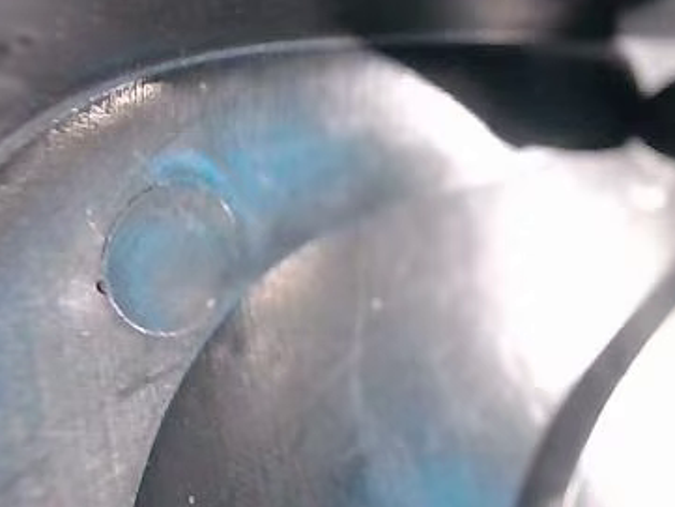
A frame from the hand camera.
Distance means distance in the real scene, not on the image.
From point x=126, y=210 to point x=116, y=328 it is 16 mm.
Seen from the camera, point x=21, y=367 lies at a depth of 82 mm.
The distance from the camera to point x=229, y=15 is 80 mm.
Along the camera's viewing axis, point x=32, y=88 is 79 mm out.
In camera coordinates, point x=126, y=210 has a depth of 84 mm.
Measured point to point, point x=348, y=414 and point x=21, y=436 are 41 mm apart.
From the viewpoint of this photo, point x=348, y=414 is 89 mm away.
